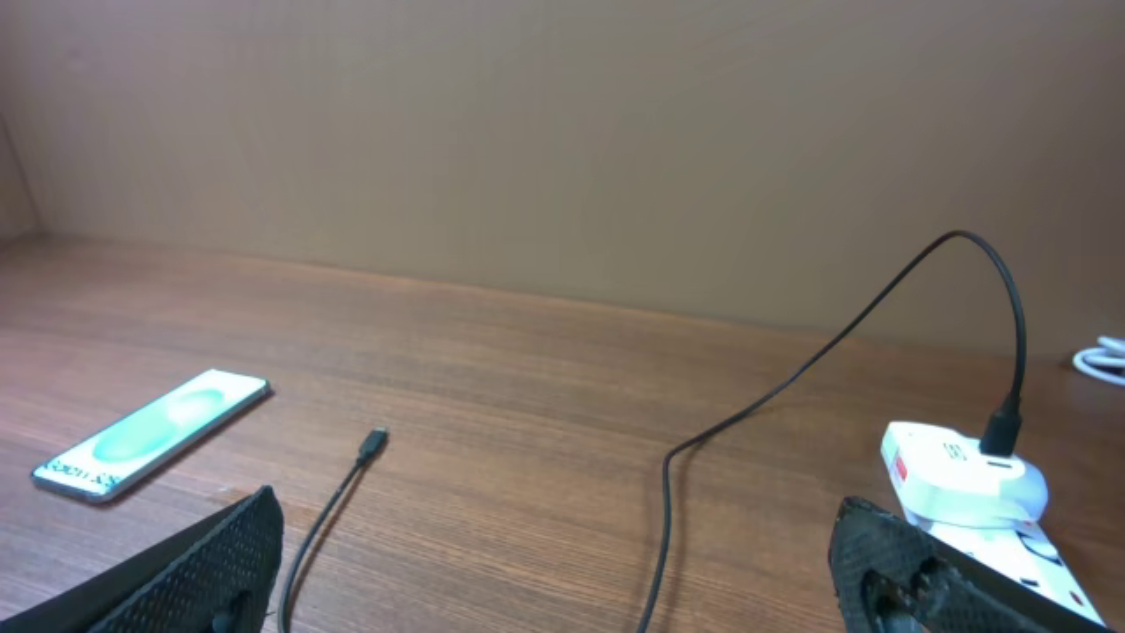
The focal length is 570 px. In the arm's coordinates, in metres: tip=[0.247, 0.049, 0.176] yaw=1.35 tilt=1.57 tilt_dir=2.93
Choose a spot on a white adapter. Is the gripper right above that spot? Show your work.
White adapter: pixel (967, 489)
Going straight down, the gripper lands: below the image
Gap right in the image ~ 0.224 m
Gap up in the image ~ 0.168 m
Image right, in the arm's axes = (cos(yaw), sin(yaw)) = (cos(1.35), sin(1.35)) = (0.219, 0.976)
Image up, in the arm's axes = (-sin(yaw), cos(yaw)) = (-0.976, 0.219)
Move = gap right * image right + gap up * image up = 0.224 * (0.219, 0.976) + 0.168 * (-0.976, 0.219) = (-0.115, 0.255) m
Goal = tip + move = (0.247, 0.049) + (-0.115, 0.255) = (0.132, 0.304) m
Length of the move = sqrt((-0.115)**2 + 0.255**2) = 0.280 m
Lined up (within 0.02 m)? 0.280 >= 0.02, so no
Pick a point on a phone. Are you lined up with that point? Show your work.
Phone: pixel (92, 473)
Going straight down, the gripper lands: below the image
Gap right in the image ~ -0.301 m
Gap up in the image ~ 0.215 m
Image right, in the arm's axes = (cos(yaw), sin(yaw)) = (cos(1.35), sin(1.35)) = (0.219, 0.976)
Image up, in the arm's axes = (-sin(yaw), cos(yaw)) = (-0.976, 0.219)
Move = gap right * image right + gap up * image up = -0.301 * (0.219, 0.976) + 0.215 * (-0.976, 0.219) = (-0.276, -0.247) m
Goal = tip + move = (0.247, 0.049) + (-0.276, -0.247) = (-0.029, -0.198) m
Length of the move = sqrt((-0.276)**2 + (-0.247)**2) = 0.370 m
Lined up (within 0.02 m)? 0.370 >= 0.02, so no
